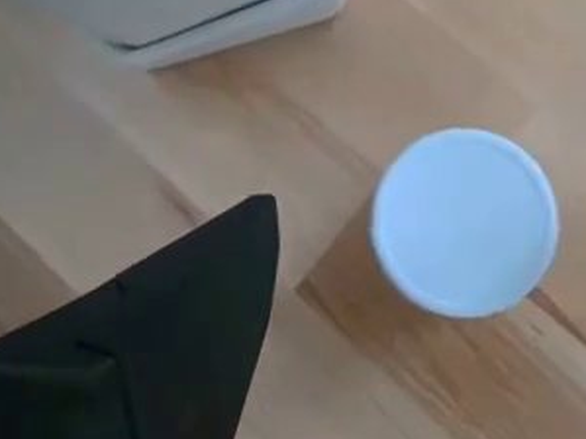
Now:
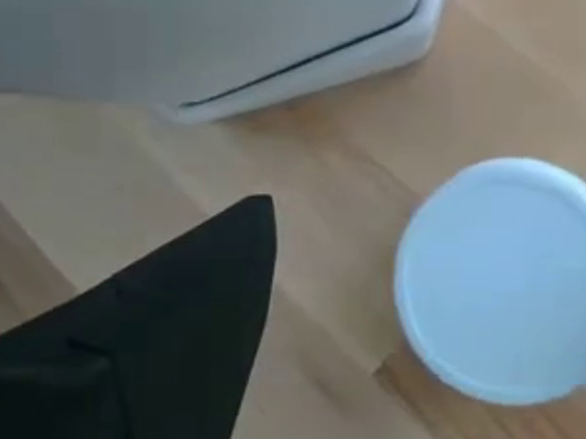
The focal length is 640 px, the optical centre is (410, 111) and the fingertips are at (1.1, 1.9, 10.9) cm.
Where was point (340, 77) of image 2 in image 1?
[264, 30]
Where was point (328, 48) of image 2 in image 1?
out of view
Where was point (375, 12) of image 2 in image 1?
out of view
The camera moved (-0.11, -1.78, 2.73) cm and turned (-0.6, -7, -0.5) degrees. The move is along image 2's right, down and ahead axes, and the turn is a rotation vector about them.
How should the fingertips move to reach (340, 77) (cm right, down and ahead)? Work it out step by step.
In image 1: (264, 30)
Lens distortion: small
Without the rotation = (264, 30) rotated by (0.6, 7, 0.5) degrees = (345, 24)
Shift in y = 24 − 77 = -53 px
Pixels from centre = 24 − 111 = -87 px
Depth = (focal length × move down − pixels from centre × move ahead) / shift = (640 × (-1.78) − (-87) × 2.73) / (-53) = (-1139.2 − (-237.51)) / (-53) = -901.69 / (-53) = 17.0 cm
Right of the camera = (x − centre x) × depth / focal length = (340 − 410) × 17.0 / 640 = -1.9 cm
Down from the camera = (y − centre y) × depth / focal length = (77 − 111) × 17.0 / 640 = -0.9 cm
Offset = (right, down, depth) − fingertips = (-1.9, -0.9, 17.0) − (1.1, 1.9, 10.9) = (-3.0, -2.8, 6.1) cm
Would closing now pinch that exact spot? no
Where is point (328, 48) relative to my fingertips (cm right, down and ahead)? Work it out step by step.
In image 1: out of view, so can't triangulate
Depth ≈ 14.9 cm
Right of the camera = (x − centre x) × depth / focal length = (328 − 410) × 14.9 / 640 = -1.9 cm
Down from the camera = (y − centre y) × depth / focal length = (48 − 111) × 14.9 / 640 = -1.5 cm
Offset = (right, down, depth) − fingertips = (-1.9, -1.5, 14.9) − (1.1, 1.9, 10.9) = (-3.0, -3.4, 4.0) cm
Would closing now pinch that exact spot? no
